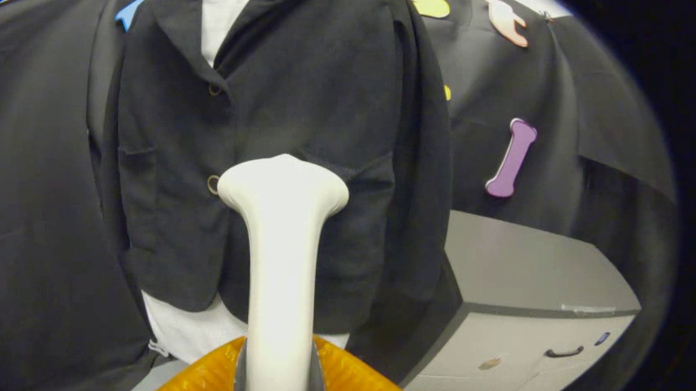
<question>how far is it the black buttoned jacket at 291,94 to the white plastic garment steamer at 281,261</question>
<answer>203 mm.</answer>
<question>Estimate the distance between the camera and the spot at 90,106.</question>
<answer>568 mm.</answer>
<question>How far is the spot at 371,110 from where the picture was taken?</question>
<answer>262 mm.</answer>
<question>Of the two, the black buttoned jacket at 291,94 and the white plastic garment steamer at 281,261, which one is farther back?</question>
<answer>The black buttoned jacket.</answer>
<question>nearer the camera? the spot at 379,292 or the spot at 153,342</question>
<answer>The spot at 379,292.</answer>
<question>Which one's further back, the spot at 130,280 or the spot at 306,316?</question>
<answer>The spot at 130,280.</answer>
<question>What's the camera's distance to the spot at 68,187?</question>
<answer>524 mm.</answer>
<question>I need the actual distance from the spot at 306,316 to the spot at 130,280, not the on-screen one.</question>
<answer>1239 mm.</answer>
